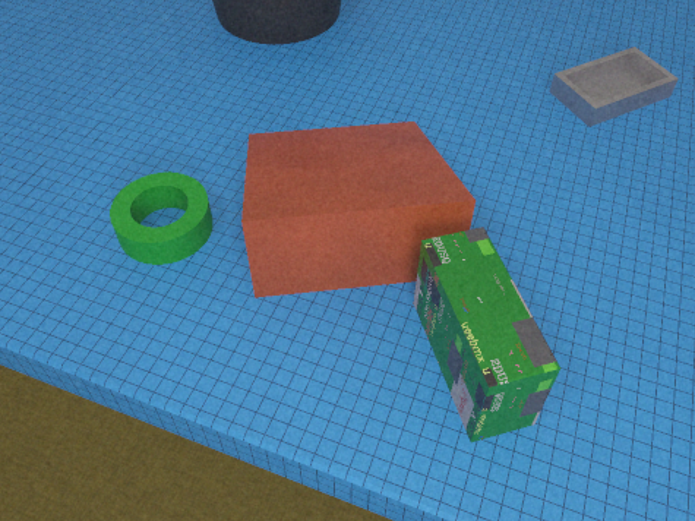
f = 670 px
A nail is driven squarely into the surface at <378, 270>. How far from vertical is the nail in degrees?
90
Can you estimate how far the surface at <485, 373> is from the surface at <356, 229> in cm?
9.6
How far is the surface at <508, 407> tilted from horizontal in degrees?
90
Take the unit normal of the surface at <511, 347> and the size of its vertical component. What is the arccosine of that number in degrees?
0
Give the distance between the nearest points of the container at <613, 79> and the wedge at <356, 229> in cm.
10.5
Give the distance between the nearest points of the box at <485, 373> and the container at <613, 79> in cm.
16.8
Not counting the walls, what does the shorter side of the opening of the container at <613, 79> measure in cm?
3.4
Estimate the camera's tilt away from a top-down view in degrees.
38
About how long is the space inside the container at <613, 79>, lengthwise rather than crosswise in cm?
6.5
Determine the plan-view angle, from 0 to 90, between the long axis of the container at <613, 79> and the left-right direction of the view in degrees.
27
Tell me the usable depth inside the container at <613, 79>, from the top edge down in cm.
1.1
